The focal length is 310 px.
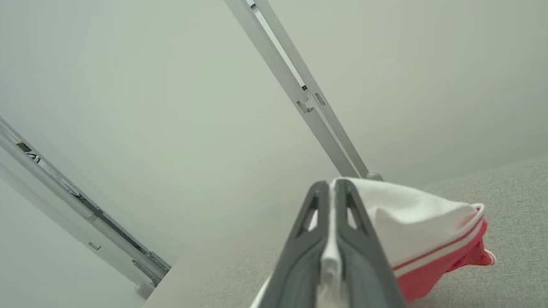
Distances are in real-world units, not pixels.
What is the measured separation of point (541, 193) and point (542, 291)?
134mm

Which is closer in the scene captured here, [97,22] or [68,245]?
[97,22]

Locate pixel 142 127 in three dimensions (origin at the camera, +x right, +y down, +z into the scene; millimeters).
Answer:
(-404, -80, 1041)

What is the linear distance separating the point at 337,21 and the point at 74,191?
122.1 cm

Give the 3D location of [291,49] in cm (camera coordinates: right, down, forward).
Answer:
(3.9, -23.5, 71.3)

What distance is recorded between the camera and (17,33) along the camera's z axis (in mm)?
986

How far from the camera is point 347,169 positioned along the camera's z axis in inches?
33.17

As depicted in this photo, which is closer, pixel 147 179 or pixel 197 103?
pixel 197 103

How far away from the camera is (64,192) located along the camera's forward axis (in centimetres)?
129.8

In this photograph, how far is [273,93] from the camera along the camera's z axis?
794 mm

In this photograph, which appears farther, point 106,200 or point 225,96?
point 106,200

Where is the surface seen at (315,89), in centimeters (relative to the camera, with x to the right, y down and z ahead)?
(9.9, -15.3, 74.7)

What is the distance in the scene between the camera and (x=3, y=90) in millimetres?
1167

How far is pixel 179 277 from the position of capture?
2.101ft

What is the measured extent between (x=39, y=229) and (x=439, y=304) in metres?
1.371

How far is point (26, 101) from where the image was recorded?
3.797ft

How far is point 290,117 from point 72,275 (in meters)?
1.039

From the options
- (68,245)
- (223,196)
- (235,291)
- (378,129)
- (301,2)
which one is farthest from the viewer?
(68,245)

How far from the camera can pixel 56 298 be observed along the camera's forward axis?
3.877 feet

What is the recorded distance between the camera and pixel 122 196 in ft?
4.312

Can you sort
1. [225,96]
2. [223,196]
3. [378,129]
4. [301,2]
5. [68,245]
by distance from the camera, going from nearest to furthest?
1. [301,2]
2. [378,129]
3. [225,96]
4. [223,196]
5. [68,245]

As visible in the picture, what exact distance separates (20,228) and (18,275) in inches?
6.15

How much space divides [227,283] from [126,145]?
2.509 feet
